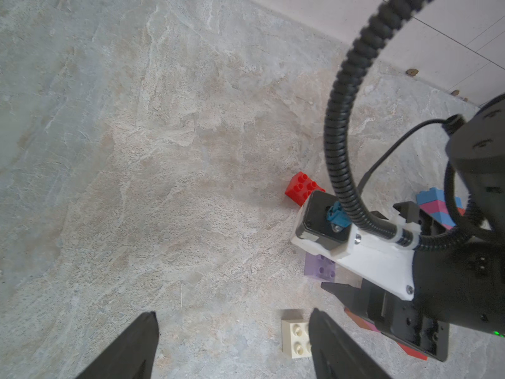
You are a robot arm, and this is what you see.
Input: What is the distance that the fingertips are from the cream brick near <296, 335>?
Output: 17 centimeters
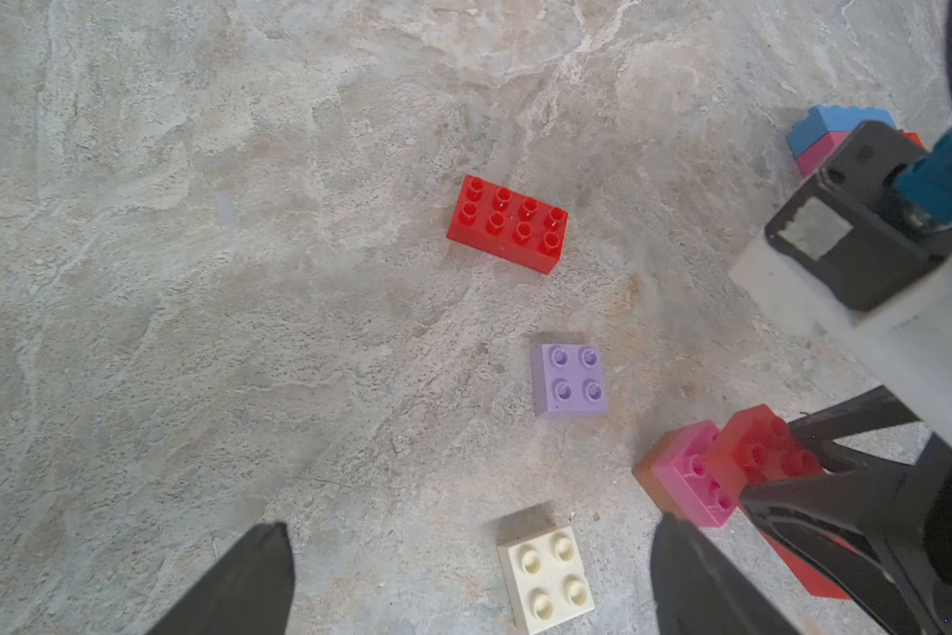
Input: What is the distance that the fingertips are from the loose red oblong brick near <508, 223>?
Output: 20 centimeters
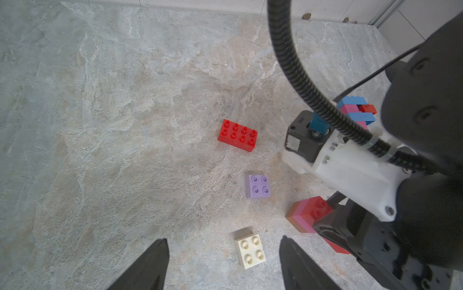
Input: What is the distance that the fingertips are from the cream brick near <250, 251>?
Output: 13 centimeters
